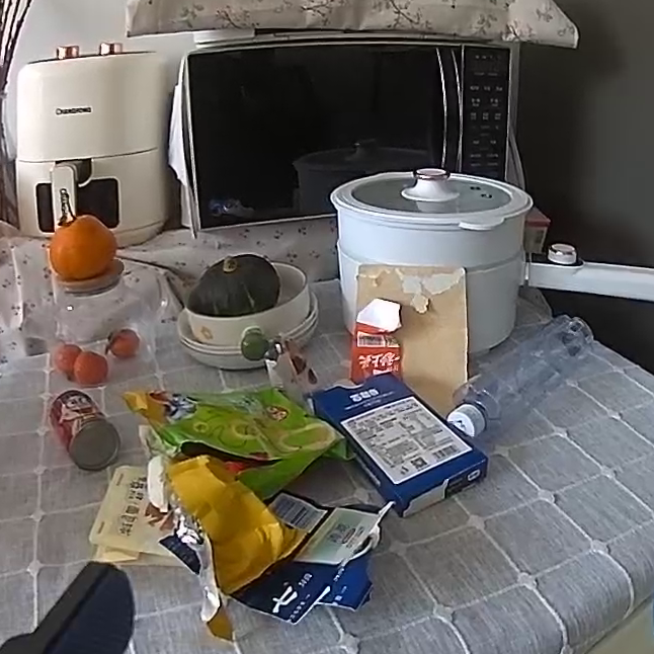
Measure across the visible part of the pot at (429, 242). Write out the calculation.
Real size ≈ 19.3 cm
Edge pixels: (489, 349), (519, 190)
Apparent size = √((519 − 489)² + (349 − 190)²) = 162 px
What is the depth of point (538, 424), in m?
0.614
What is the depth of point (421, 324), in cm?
66.5
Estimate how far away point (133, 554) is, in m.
0.427
